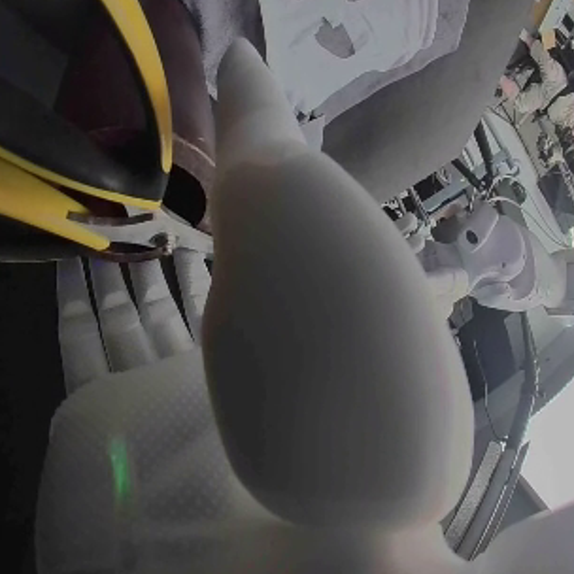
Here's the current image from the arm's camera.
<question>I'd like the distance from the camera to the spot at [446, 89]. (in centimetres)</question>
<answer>roughly 29.6 cm</answer>
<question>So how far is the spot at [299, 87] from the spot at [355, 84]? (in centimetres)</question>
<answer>roughly 7.6 cm</answer>
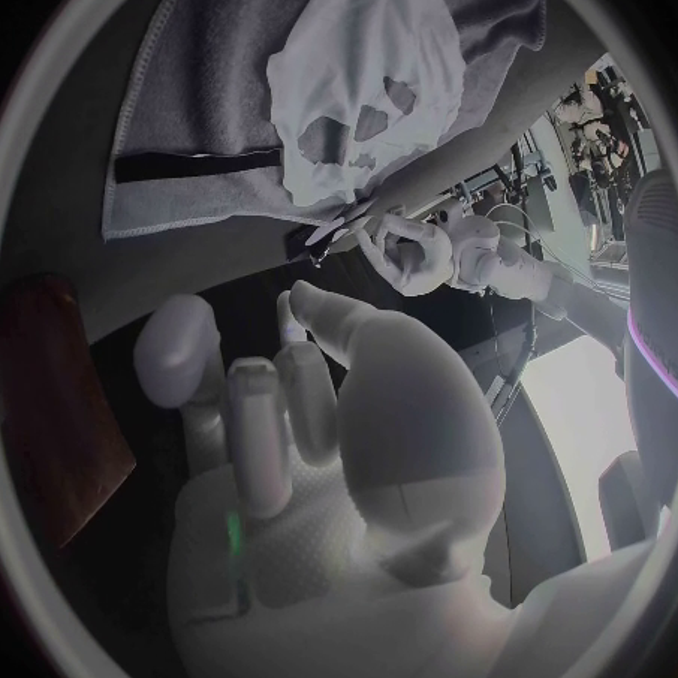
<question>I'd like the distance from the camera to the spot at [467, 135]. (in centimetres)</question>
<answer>roughly 21.8 cm</answer>
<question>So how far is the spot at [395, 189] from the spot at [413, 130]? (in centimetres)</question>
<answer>roughly 20.6 cm</answer>
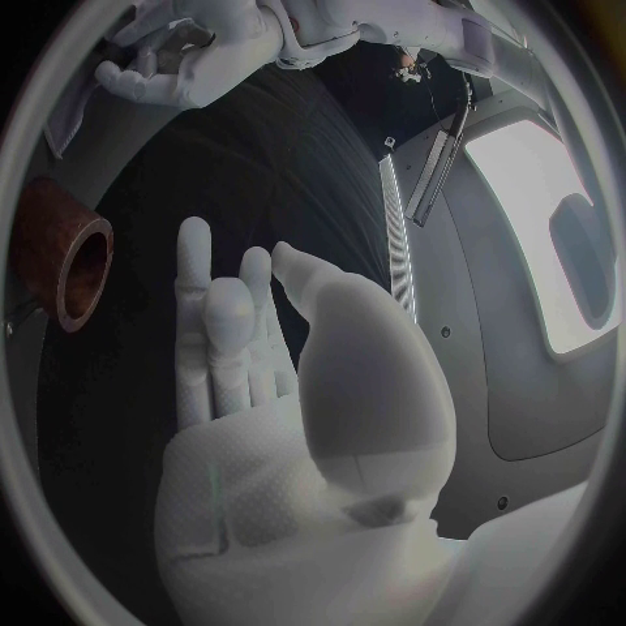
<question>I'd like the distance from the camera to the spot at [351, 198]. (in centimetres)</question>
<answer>roughly 135.9 cm</answer>
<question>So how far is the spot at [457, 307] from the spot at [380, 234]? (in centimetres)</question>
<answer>roughly 94.2 cm</answer>
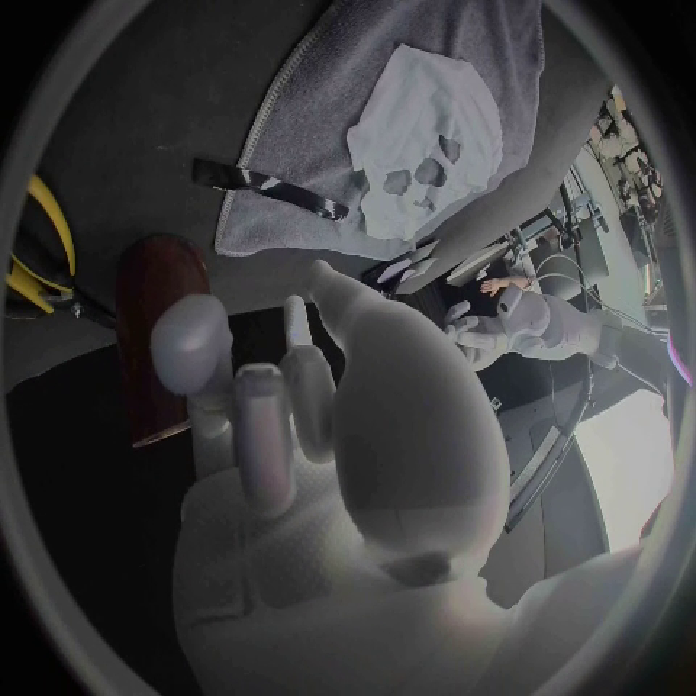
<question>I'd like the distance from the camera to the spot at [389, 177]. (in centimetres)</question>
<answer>roughly 15.8 cm</answer>
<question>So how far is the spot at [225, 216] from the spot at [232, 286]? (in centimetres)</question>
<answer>roughly 11.0 cm</answer>
